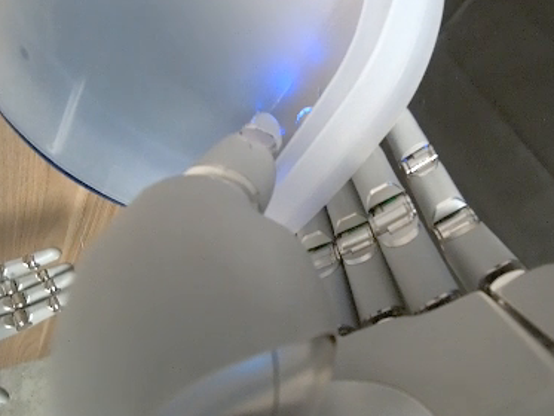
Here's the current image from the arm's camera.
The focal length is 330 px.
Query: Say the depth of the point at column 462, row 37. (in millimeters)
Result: 414 millimeters
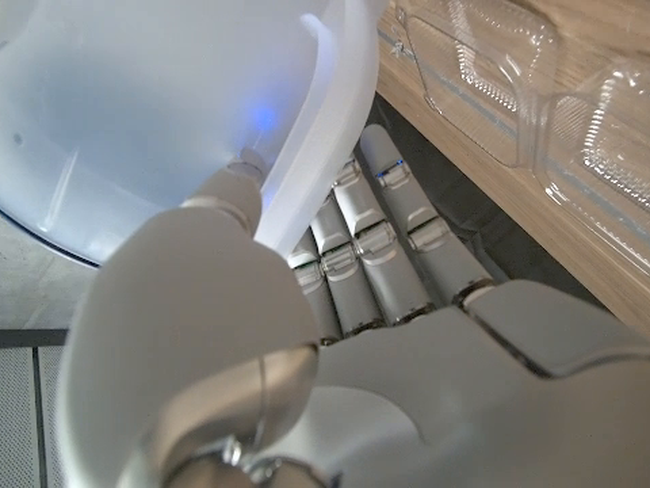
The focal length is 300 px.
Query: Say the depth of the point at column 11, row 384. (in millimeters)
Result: 1093 millimeters
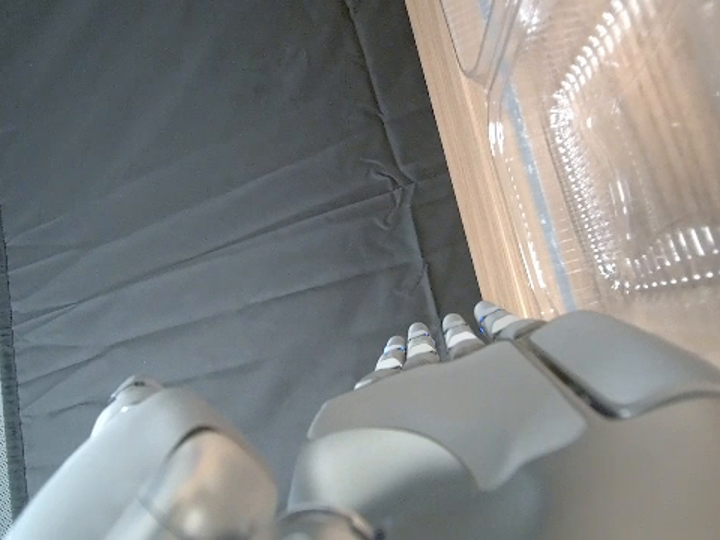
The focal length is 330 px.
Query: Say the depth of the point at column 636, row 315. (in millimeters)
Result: 164 millimeters
